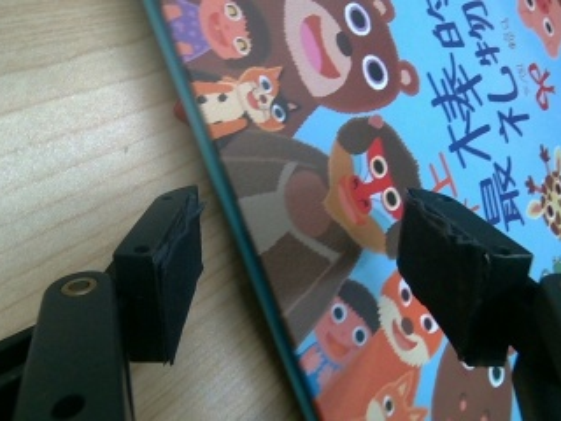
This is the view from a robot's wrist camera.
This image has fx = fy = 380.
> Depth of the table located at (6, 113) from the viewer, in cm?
8.9
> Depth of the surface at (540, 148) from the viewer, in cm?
19.5
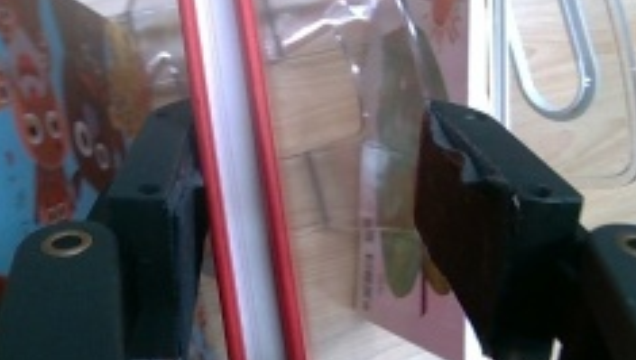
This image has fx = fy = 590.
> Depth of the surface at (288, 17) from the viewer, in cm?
34.4
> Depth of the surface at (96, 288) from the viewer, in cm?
6.3
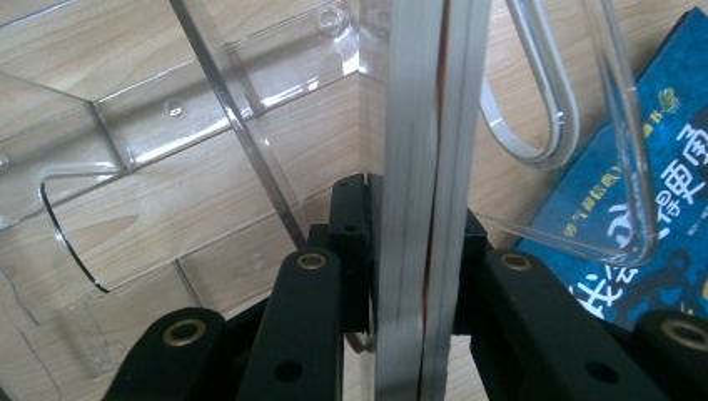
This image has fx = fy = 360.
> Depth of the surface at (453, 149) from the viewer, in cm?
6.2
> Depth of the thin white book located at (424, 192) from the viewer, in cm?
6.3
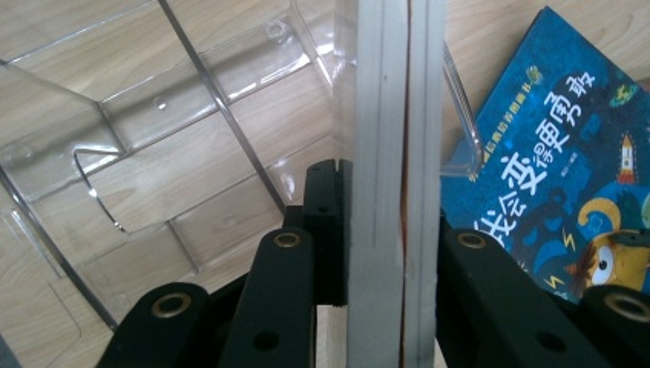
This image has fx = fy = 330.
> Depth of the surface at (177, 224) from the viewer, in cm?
25.1
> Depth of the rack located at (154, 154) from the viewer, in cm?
24.6
